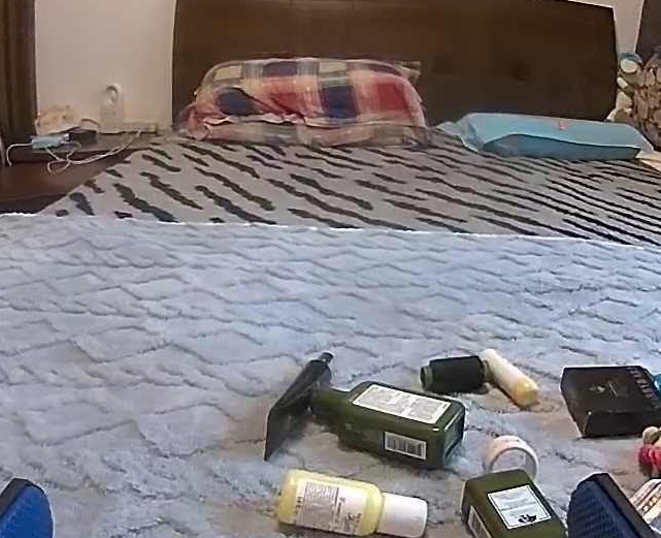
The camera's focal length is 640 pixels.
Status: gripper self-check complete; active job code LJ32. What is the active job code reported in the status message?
The active job code is LJ32.
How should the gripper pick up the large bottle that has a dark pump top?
It should grasp the bottle firmly around its body and avoid pressing the pump.
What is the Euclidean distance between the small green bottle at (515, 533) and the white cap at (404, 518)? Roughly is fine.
60 millimetres
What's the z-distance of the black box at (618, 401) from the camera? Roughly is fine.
419 millimetres
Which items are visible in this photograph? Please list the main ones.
Bottles, a black box, pillows, a bedspread, a headboard
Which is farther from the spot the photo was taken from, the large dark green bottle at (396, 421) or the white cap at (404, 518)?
the large dark green bottle
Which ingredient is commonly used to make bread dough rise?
Yeast
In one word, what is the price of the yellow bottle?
Unknown
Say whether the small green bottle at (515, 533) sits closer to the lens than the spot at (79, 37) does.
yes
